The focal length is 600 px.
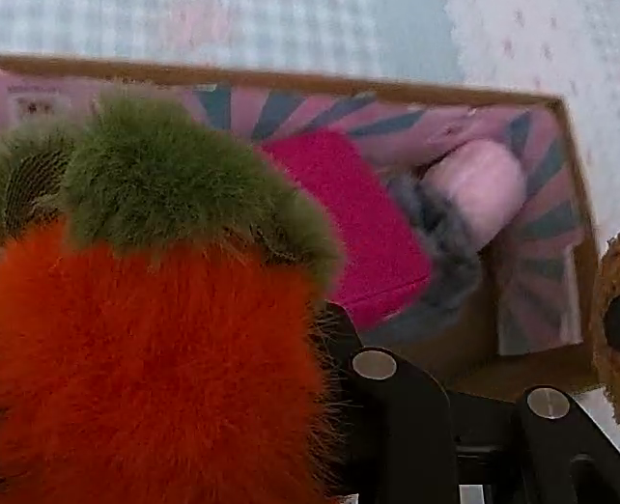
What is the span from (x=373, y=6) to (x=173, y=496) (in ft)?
1.416

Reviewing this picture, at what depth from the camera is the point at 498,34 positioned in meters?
0.489

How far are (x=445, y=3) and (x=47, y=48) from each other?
32.9 cm

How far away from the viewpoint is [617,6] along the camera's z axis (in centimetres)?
58.2

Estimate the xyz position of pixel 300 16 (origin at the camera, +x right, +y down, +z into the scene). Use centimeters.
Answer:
(-0.3, -17.0, 41.2)

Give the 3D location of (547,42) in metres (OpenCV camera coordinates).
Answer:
(0.235, -0.181, 0.513)

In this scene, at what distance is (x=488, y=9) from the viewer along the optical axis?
491 millimetres

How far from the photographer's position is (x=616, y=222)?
50.3 cm

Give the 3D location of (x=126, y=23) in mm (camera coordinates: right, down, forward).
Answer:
(-119, -150, 359)

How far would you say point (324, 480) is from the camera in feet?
0.288

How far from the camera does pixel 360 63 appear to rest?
0.424 m

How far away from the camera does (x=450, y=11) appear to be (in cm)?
47.2

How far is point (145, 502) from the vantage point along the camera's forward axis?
3.07 inches

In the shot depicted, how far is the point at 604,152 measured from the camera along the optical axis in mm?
515
